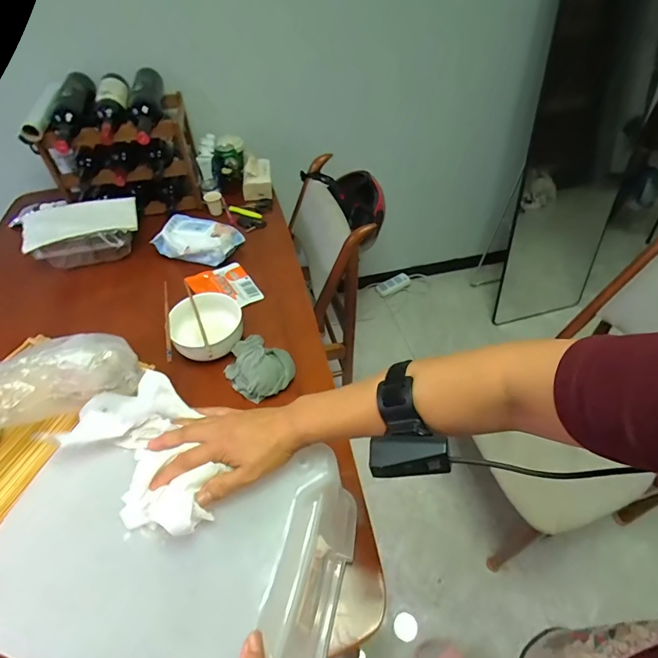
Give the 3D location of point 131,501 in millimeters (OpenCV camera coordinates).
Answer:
(-204, 177, 417)

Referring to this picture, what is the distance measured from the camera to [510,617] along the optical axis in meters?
1.138

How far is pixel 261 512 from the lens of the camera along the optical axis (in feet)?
1.409

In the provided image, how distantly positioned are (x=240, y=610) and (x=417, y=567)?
0.993m

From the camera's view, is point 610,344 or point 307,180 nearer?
point 610,344

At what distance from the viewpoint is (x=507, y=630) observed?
1.118 meters

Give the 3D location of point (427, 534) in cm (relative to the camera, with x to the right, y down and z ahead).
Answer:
(30.1, 62.8, 124.2)

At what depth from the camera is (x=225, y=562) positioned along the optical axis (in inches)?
15.82

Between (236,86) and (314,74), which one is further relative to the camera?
(236,86)

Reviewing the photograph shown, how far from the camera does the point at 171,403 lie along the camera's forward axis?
47.8 cm

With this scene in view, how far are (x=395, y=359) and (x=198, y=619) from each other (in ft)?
5.409

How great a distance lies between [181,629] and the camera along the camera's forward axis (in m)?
0.367

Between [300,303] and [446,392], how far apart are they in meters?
0.588

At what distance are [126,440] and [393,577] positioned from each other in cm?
101.1

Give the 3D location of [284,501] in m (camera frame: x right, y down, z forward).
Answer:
(-0.049, 0.187, 0.438)

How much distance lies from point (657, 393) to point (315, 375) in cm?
58.3

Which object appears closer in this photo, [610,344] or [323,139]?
[610,344]

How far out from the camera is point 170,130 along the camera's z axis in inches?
41.51

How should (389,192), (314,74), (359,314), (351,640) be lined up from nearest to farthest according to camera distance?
1. (351,640)
2. (314,74)
3. (389,192)
4. (359,314)

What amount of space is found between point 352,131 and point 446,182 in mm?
390

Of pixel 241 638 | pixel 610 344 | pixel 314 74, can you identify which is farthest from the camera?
pixel 314 74

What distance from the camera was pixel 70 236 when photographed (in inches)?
37.26

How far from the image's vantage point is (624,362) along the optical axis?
27.8 cm
